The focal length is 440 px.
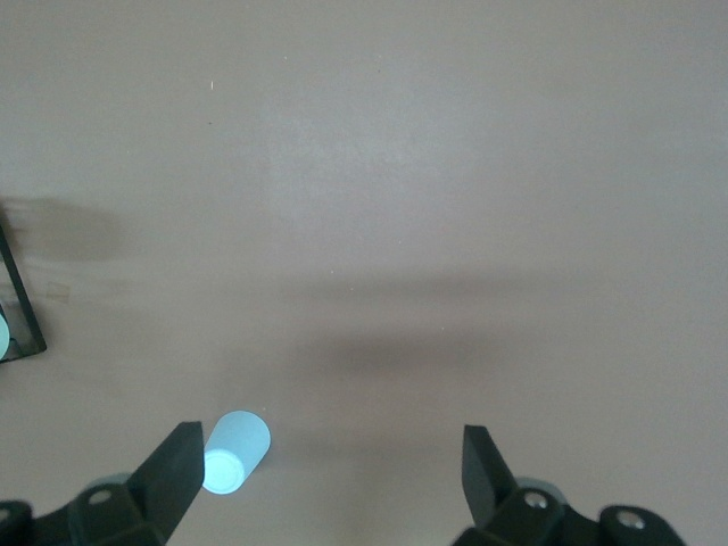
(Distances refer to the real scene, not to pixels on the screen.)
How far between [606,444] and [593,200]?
315mm

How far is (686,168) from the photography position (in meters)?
0.52

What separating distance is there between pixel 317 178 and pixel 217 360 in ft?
0.87

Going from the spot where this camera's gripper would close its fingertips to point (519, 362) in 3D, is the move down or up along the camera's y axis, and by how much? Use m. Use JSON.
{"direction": "down", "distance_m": 0.051}

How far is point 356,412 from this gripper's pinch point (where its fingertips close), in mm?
425

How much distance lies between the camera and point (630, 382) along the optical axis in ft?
1.82

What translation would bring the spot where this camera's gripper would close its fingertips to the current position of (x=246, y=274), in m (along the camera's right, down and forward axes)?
(-0.140, -0.060, 0.386)

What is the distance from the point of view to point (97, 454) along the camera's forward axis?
0.59m

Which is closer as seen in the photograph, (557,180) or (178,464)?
(178,464)

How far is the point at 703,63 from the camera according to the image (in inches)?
19.60

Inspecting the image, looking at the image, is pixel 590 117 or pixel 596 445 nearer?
pixel 590 117

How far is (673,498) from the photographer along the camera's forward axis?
0.58 m

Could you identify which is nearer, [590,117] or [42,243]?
[590,117]

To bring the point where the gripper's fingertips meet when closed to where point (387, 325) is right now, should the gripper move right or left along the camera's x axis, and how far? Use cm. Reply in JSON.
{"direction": "right", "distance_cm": 3.6}

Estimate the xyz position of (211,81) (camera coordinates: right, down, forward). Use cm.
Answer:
(-18.4, -22.9, 51.7)

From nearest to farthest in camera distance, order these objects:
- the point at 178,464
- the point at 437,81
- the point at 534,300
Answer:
the point at 178,464 < the point at 437,81 < the point at 534,300

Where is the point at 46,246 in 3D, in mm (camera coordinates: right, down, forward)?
(-406, -36, 552)

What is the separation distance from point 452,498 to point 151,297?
0.47 meters

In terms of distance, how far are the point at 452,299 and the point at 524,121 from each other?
0.747ft

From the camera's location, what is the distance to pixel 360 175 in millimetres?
528

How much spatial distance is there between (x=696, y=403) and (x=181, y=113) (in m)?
0.74

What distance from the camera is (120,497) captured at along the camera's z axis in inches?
4.18

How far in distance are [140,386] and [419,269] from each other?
39.5cm

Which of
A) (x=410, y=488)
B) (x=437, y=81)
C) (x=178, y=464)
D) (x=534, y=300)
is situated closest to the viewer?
(x=178, y=464)

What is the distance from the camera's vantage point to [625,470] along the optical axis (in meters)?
0.57

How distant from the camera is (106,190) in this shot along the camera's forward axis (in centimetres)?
53.9

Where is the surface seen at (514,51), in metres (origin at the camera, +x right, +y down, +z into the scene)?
(0.170, -0.256, 0.502)
